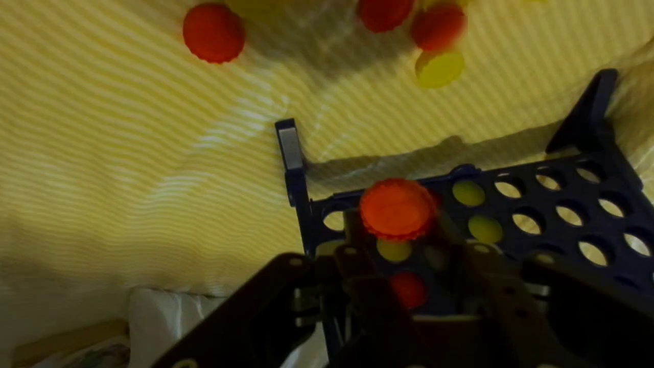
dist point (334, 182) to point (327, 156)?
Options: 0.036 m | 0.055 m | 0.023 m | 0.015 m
0.036 m
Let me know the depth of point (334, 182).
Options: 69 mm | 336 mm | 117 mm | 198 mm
336 mm
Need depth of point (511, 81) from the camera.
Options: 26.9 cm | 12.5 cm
26.9 cm
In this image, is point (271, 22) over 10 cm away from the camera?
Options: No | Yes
Yes
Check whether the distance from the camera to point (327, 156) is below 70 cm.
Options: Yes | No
Yes
